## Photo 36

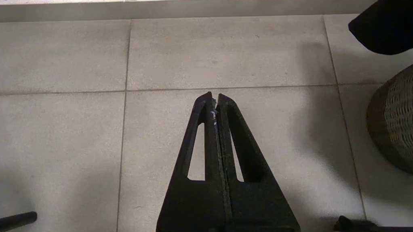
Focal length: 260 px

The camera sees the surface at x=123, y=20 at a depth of 806 mm.
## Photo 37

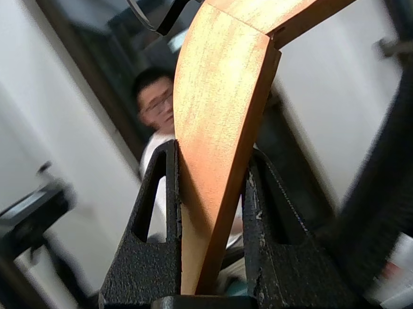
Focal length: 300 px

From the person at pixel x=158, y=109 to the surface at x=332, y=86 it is 759 mm.
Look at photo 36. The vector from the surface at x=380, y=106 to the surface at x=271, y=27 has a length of 367 mm.
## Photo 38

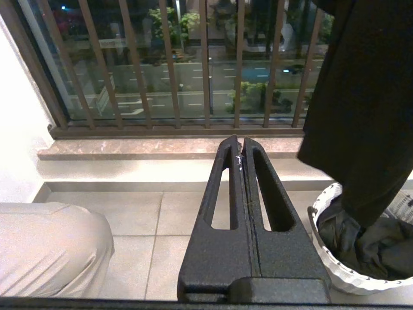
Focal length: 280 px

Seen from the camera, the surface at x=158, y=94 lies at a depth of 1189 mm.
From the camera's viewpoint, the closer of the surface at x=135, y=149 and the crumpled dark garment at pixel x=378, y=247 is the crumpled dark garment at pixel x=378, y=247.
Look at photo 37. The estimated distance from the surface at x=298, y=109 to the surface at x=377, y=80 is 344 mm.
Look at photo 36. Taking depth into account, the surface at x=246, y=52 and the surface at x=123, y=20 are 391 mm apart.
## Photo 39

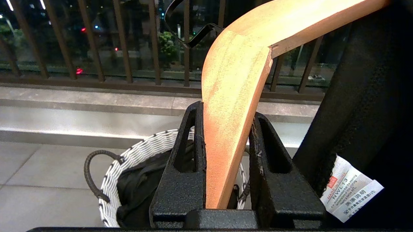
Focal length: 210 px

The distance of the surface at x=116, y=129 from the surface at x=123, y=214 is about 593 mm.
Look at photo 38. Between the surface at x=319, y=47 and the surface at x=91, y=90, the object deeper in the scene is the surface at x=91, y=90.
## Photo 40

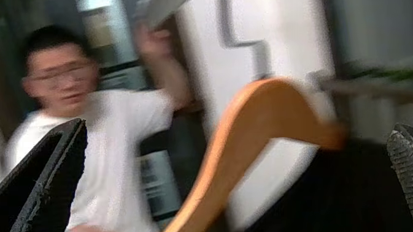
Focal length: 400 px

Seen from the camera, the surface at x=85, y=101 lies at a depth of 1172 mm.
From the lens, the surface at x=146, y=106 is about 1341 mm away.
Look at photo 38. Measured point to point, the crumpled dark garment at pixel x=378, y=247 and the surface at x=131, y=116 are 1068 mm apart.
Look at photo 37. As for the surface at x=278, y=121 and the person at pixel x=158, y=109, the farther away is the surface at x=278, y=121.
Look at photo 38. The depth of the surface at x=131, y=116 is 1278 mm.
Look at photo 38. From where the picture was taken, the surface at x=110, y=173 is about 1370 mm away.
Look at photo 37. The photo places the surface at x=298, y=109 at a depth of 1373 mm.
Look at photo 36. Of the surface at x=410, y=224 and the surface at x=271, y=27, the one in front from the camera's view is the surface at x=410, y=224.
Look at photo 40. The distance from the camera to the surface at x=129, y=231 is 1163 mm.
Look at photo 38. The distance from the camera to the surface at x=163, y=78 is 1130 mm.
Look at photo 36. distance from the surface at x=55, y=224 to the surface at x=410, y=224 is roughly 871 mm
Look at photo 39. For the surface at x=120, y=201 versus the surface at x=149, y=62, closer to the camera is the surface at x=120, y=201.
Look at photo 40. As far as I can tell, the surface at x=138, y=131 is 1312 mm from the camera.
